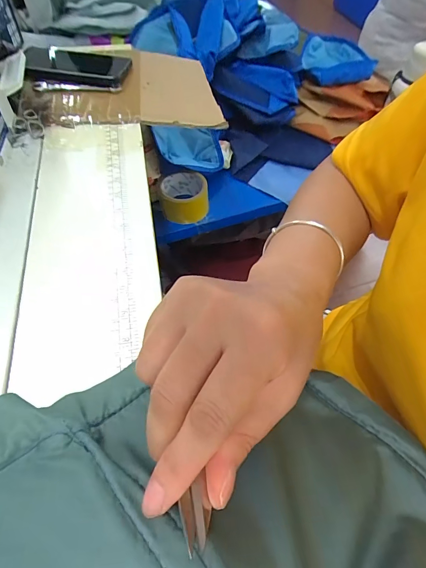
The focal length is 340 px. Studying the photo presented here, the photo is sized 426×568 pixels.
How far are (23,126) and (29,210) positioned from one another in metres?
0.141

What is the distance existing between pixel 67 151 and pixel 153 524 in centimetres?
40.9

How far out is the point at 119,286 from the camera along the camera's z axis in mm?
309

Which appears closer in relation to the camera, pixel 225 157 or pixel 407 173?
pixel 407 173

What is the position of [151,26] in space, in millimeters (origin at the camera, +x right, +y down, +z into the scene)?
(-127, -531, 708)

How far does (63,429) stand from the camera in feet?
0.548

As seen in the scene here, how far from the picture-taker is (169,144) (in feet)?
2.074

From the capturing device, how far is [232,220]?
0.695 meters

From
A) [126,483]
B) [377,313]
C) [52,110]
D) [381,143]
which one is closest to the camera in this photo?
[126,483]

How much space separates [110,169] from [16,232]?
0.410 ft

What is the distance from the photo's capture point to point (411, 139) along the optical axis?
252 millimetres

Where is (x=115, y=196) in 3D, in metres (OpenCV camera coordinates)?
(-0.107, -0.096, 0.375)

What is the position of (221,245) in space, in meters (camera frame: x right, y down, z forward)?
(0.029, -0.127, 1.123)

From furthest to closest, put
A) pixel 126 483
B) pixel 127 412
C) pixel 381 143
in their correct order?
pixel 381 143, pixel 127 412, pixel 126 483

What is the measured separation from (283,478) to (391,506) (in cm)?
6.5

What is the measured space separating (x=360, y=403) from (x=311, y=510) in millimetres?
79

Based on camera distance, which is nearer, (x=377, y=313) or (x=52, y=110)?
(x=377, y=313)

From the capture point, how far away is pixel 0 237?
340mm

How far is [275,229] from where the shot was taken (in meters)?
0.276

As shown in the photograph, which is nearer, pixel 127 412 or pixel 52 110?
pixel 127 412

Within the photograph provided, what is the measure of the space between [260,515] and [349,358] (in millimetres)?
196

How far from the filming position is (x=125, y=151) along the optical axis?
418mm

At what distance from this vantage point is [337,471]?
19.0 cm
